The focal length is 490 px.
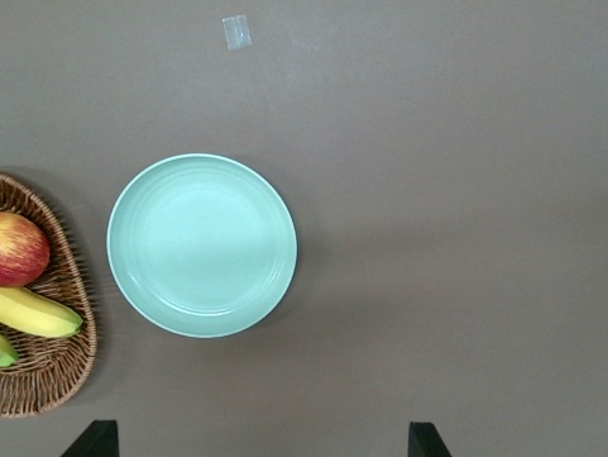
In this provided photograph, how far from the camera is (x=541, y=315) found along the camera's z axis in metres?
0.56

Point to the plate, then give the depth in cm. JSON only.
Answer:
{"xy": [202, 246], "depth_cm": 53.1}

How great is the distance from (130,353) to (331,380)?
236mm

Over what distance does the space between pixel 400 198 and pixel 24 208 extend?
15.54 inches

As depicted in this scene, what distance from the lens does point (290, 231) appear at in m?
0.51

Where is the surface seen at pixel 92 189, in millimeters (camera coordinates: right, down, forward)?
(-226, -42, 521)

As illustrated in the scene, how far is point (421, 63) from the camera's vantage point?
51.0cm

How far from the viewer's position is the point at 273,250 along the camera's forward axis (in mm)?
530

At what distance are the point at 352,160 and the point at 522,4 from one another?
0.753 ft

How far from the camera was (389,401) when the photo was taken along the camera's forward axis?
578mm

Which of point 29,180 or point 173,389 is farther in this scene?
point 173,389

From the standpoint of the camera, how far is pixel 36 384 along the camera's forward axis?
54.1cm

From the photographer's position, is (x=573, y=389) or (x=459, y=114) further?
(x=573, y=389)

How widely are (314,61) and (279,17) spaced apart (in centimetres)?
5.4

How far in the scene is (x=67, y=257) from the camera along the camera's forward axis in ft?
1.63

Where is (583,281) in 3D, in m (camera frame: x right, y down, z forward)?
(0.319, 0.061, 0.559)

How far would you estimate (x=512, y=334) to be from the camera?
0.57 metres
